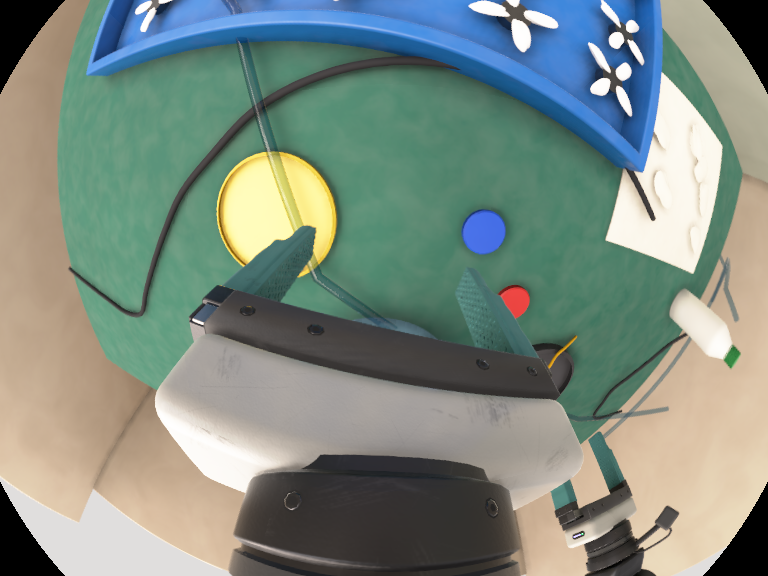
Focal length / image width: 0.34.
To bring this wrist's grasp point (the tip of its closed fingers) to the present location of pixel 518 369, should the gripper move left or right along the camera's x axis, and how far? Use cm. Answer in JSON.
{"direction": "right", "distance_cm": 4.0}

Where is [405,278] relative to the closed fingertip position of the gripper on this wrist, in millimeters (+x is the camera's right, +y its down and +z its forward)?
(26, 6, 173)

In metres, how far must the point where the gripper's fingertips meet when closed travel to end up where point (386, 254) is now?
0.159

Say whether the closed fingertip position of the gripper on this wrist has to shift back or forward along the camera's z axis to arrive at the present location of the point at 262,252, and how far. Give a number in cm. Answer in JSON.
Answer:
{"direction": "back", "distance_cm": 6.4}

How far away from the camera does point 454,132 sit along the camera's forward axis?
0.261 metres

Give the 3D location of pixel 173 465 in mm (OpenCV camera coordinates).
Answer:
(-1482, 1250, 1081)

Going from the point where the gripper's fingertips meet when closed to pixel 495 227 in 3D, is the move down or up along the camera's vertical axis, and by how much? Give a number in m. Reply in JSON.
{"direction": "up", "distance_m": 0.059}

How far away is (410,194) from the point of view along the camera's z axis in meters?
0.301

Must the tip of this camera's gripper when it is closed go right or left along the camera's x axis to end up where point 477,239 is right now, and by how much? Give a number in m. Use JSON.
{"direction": "right", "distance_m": 0.117}

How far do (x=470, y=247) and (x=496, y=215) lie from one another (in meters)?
0.055

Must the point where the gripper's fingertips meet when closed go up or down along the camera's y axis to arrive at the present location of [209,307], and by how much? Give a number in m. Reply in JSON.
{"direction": "down", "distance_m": 0.026}

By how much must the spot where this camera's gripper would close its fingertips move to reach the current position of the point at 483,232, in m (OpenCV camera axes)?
(0.124, -0.052, 0.126)

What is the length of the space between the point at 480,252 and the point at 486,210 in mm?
57

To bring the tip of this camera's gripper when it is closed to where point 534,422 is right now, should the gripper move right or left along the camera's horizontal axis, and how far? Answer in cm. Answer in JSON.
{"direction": "right", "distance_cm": 3.6}

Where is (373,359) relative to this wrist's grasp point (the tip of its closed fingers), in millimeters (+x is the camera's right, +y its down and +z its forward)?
(-6, 37, -120)

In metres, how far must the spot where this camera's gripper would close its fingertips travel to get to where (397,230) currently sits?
0.151

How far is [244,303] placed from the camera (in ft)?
0.225

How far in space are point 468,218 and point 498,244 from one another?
0.056 metres

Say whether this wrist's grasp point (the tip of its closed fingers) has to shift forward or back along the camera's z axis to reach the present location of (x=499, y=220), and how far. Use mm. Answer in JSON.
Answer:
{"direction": "forward", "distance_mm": 117}

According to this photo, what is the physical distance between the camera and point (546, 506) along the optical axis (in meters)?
1.151
